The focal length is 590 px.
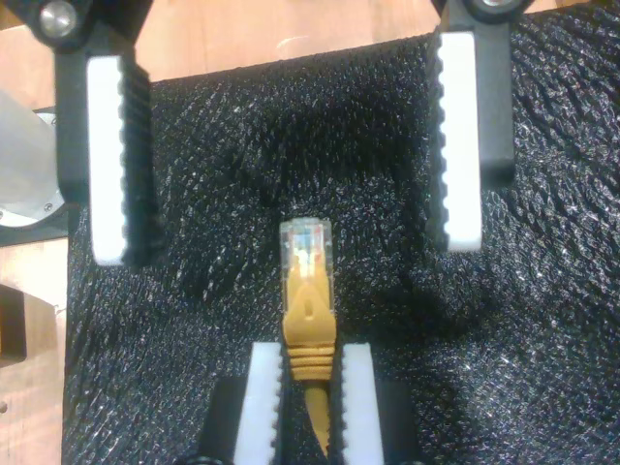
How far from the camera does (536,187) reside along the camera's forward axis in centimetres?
42.5

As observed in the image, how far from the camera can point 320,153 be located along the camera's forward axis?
1.519ft

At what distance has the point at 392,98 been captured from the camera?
46.4cm

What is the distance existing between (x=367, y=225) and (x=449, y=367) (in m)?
0.117

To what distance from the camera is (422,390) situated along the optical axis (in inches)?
15.90

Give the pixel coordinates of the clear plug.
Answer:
[306,241]

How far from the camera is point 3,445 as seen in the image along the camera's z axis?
54.8cm

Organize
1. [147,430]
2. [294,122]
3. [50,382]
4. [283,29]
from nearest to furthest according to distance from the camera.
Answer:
[147,430]
[294,122]
[50,382]
[283,29]

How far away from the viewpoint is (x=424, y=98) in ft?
1.501

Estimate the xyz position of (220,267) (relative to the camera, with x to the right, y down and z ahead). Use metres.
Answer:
(-0.074, 0.029, 0.454)

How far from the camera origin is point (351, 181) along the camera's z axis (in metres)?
0.452

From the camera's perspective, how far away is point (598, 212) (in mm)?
413

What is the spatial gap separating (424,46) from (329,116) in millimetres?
94

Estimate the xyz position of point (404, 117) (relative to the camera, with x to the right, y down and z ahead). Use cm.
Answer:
(6.8, -8.7, 45.7)

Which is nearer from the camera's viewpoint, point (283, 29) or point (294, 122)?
point (294, 122)

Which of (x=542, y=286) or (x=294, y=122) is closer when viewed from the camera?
(x=542, y=286)

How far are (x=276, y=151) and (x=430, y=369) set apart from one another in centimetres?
20.4
